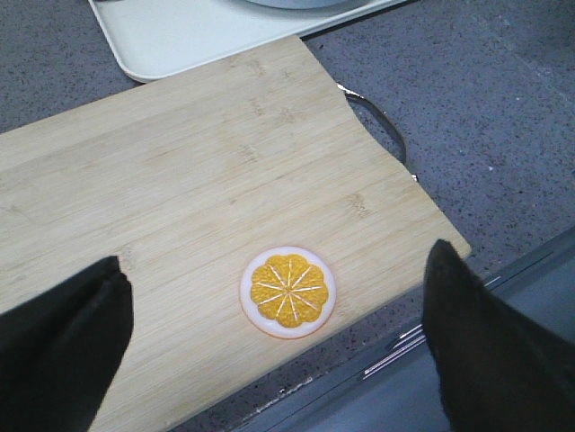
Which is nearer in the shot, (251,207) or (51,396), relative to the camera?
(51,396)

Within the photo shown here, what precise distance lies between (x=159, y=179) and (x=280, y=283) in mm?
116

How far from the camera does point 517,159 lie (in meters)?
0.346

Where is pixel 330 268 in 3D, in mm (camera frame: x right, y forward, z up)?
(27, 279, -46)

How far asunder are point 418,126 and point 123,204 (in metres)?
0.235

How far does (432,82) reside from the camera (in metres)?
0.388

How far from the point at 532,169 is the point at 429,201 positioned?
0.099 meters

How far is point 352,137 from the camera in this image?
1.099 feet

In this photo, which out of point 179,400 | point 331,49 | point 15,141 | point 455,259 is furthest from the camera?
point 331,49

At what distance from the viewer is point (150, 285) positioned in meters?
0.270

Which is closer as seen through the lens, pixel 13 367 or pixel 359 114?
pixel 13 367

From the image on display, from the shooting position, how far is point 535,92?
38.3 centimetres

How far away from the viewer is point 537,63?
0.402 metres

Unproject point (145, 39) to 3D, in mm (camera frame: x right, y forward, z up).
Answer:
(-130, 405, 143)

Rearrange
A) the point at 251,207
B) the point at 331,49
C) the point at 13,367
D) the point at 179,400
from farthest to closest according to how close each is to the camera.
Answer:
the point at 331,49
the point at 251,207
the point at 179,400
the point at 13,367

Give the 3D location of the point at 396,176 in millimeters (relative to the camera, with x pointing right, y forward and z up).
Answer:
(78, 317, 14)

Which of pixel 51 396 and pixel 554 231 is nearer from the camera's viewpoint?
pixel 51 396

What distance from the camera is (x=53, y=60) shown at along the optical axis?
391mm

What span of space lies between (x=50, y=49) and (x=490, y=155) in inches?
15.22

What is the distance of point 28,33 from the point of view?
40.8cm

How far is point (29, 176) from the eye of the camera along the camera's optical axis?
308 millimetres

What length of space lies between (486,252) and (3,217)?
324 millimetres

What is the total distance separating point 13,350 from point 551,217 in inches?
13.49
